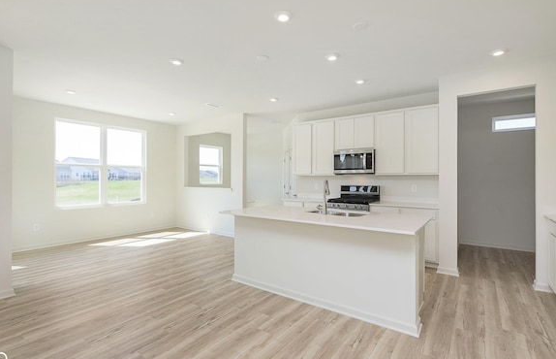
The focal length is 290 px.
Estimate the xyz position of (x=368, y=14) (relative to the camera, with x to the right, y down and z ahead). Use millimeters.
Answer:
(756, -1378, 2403)

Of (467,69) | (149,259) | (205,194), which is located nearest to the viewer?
(467,69)

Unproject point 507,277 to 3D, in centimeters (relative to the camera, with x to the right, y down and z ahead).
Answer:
(297, 126, 375)

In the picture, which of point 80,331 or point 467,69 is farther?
point 467,69

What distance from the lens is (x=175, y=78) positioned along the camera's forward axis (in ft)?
12.9

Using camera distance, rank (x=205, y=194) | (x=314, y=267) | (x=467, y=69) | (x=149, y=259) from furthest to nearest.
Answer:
(x=205, y=194), (x=149, y=259), (x=467, y=69), (x=314, y=267)

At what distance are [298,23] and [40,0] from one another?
6.77 feet

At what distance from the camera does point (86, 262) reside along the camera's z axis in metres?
4.34

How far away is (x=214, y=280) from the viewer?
11.8ft

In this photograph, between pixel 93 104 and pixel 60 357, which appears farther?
pixel 93 104

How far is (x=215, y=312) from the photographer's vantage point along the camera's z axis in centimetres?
276

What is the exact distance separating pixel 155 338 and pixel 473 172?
19.2ft

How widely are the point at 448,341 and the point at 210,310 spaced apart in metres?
2.09

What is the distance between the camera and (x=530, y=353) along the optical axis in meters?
2.12

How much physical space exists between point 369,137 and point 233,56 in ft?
8.71

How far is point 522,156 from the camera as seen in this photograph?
508 centimetres

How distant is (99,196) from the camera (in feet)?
19.8

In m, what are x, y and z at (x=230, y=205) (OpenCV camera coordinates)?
(-1.06, 0.57, 6.37)

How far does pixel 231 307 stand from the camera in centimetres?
289

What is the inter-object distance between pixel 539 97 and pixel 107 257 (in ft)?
20.6

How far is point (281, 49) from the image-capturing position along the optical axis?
3074mm

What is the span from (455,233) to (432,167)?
3.24 ft

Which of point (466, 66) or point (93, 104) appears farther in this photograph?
point (93, 104)
